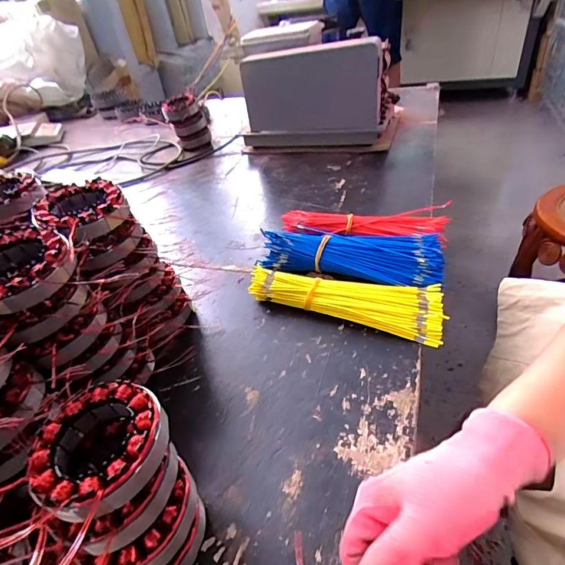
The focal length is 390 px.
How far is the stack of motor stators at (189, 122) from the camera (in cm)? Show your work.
Opposite edges: (176, 96), (205, 149)
Actual size ≈ 15.5 cm
Size in the image = √((205 - 176)² + (149 - 96)²) = 60 px
Distance from the camera = focal length · actual size / size in the image = 390 · 15.5 / 60 = 100.8 cm
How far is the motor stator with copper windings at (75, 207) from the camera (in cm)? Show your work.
Opposite edges: (37, 224), (121, 189)
Actual size ≈ 9.3 cm
Size in the image = √((121 - 37)² + (224 - 189)²) = 91 px
Distance from the camera = focal length · actual size / size in the image = 390 · 9.3 / 91 = 39.9 cm
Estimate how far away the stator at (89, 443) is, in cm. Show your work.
Opposite edges: (40, 506), (154, 393)
Actual size ≈ 10.9 cm
Size in the image = √((154 - 40)² + (506 - 393)²) = 161 px
Distance from the camera = focal length · actual size / size in the image = 390 · 10.9 / 161 = 26.4 cm
